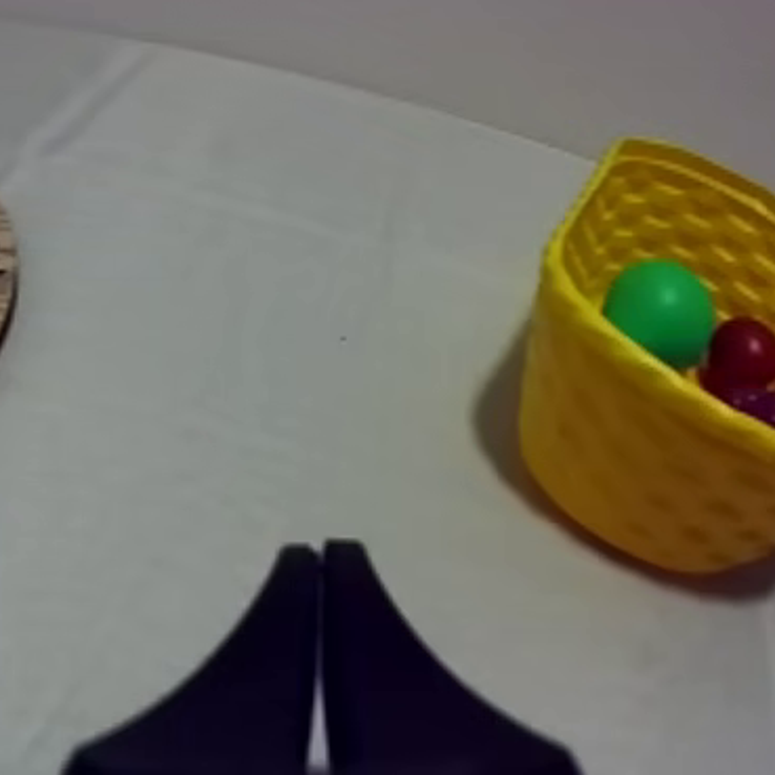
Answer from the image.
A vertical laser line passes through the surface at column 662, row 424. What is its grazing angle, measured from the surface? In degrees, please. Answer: approx. 7°
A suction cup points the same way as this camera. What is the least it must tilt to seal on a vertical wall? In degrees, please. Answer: approx. 43°
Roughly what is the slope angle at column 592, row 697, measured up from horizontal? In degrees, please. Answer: approx. 0°
